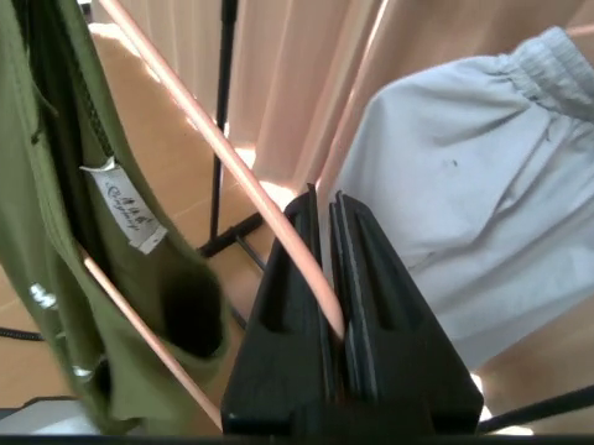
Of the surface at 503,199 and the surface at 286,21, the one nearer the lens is the surface at 503,199.
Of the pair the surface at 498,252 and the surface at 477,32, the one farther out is the surface at 477,32.
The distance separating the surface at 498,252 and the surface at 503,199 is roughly 0.064m.
